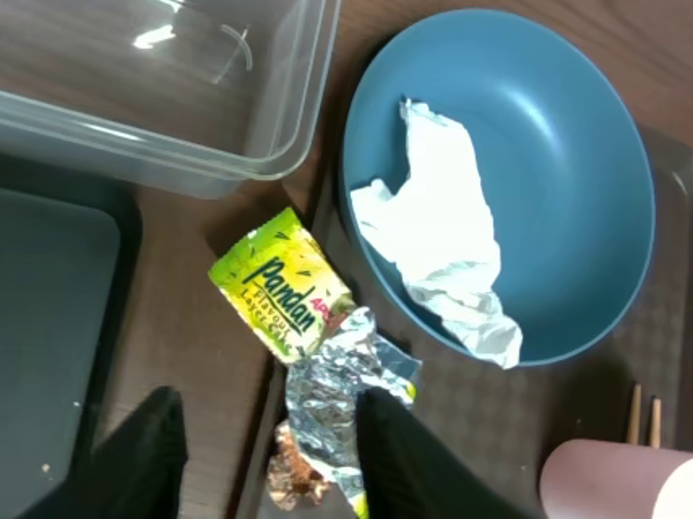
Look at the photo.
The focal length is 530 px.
**Question:** What is the lateral distance, with direction, from the gripper tips to the large dark blue bowl seen at (476, 62)?
Options: left 12.9 cm | right 12.9 cm
**Answer:** right 12.9 cm

**Question:** How far must I push the gripper forward so the fingertips line up with the snack wrapper seen at (275, 278)?
Options: 10.8 cm | 16.1 cm
**Answer:** 16.1 cm

**Question:** Ignoring left-right and up-down, how far ahead of the fingers along the approach axis is the large dark blue bowl seen at (476, 62)?
Options: 27.5 cm | 13.4 cm
**Answer:** 27.5 cm

**Question:** Tell me whether the hand should shift up or down, as the wrist camera sees it, to point at the large dark blue bowl seen at (476, 62).
Options: down | up
**Answer:** up

